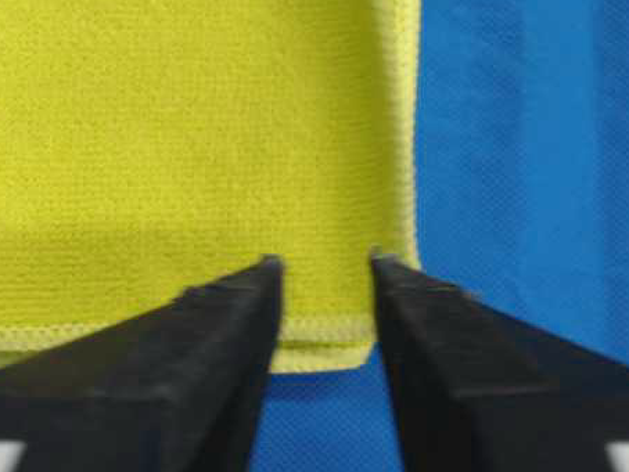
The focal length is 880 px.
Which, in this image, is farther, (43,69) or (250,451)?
(43,69)

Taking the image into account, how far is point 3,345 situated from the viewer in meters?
0.184

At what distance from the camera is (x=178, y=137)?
0.200m

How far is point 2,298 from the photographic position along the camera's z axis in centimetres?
18.7

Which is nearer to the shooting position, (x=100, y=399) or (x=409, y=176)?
(x=100, y=399)

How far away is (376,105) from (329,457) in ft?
0.268

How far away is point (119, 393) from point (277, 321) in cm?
6.7

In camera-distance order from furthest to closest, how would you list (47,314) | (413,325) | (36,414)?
1. (47,314)
2. (413,325)
3. (36,414)

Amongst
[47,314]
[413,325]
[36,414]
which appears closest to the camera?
[36,414]

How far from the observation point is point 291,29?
20.7cm

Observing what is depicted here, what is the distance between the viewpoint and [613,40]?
21.1 cm

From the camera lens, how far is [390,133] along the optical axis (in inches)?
8.00

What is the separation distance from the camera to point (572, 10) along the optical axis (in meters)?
0.211

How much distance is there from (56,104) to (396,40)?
0.079 meters

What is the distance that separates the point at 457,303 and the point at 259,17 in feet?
0.341

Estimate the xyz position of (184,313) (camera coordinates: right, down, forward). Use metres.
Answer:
(-0.018, 0.011, 0.123)

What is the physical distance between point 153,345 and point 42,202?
9.7cm

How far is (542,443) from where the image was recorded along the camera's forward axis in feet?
0.287

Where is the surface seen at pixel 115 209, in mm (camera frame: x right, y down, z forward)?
(-44, -6, 196)

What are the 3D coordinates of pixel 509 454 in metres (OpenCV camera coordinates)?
(0.019, 0.022, 0.087)

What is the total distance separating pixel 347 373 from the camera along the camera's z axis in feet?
0.666

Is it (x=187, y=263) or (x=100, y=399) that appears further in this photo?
(x=187, y=263)

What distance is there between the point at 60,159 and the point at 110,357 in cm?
10.5
